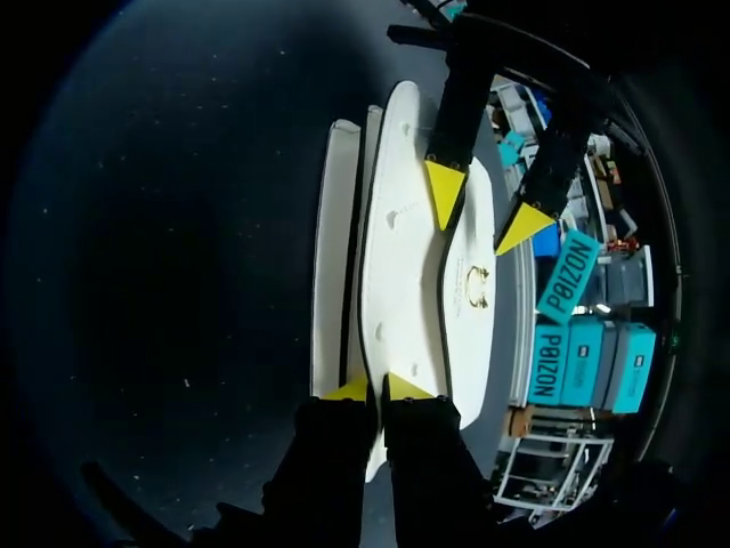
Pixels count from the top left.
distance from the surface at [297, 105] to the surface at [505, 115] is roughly 340.8 cm
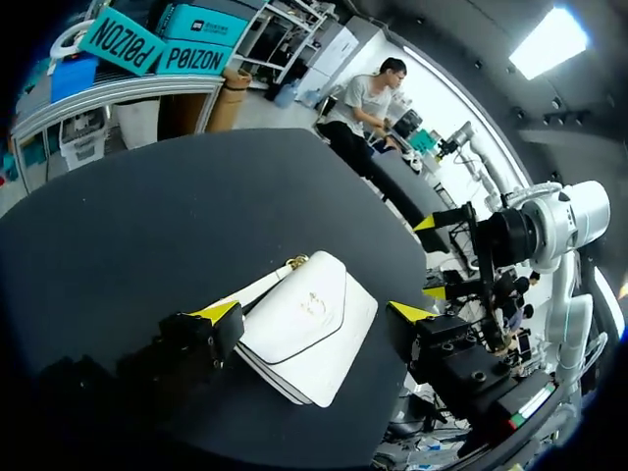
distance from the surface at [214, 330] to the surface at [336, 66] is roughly 521.5 cm
